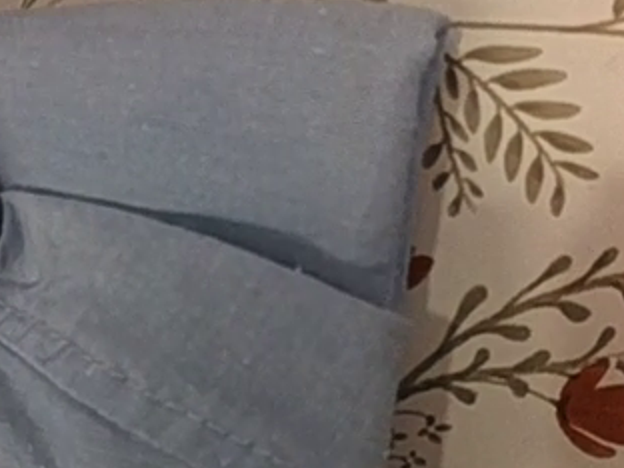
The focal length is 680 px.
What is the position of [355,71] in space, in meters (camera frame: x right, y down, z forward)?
(0.005, -0.019, 0.080)

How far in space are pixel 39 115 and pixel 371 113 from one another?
48mm

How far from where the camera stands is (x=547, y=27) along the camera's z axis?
0.083m

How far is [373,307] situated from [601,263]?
0.030 m

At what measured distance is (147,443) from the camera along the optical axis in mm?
87

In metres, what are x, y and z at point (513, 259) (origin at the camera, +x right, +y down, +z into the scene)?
(0.026, 0.003, 0.086)

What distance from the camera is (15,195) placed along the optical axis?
97mm

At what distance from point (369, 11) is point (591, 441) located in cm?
6.2

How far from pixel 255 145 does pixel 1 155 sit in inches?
1.67

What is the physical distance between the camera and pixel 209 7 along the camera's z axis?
88mm

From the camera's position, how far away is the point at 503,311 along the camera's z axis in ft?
0.283

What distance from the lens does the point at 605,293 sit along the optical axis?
81 millimetres

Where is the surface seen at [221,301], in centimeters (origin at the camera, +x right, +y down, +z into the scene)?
(-1.1, 0.8, 8.5)

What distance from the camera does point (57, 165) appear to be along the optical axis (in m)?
0.094

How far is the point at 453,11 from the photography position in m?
0.087

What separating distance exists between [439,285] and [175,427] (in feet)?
0.130

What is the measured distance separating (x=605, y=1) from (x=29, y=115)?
8.1 cm

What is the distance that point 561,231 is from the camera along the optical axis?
0.083 m
